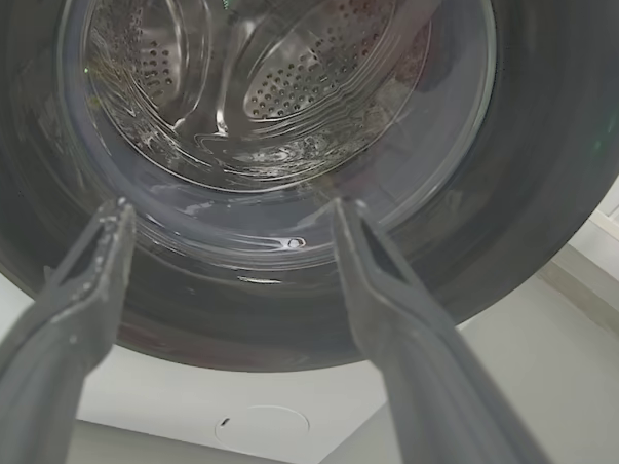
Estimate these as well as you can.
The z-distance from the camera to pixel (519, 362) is one thousand two hundred eighty-seven millimetres.
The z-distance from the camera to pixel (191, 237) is four hundred thirty-two millimetres.
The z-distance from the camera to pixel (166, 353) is four hundred fifty-one millimetres.
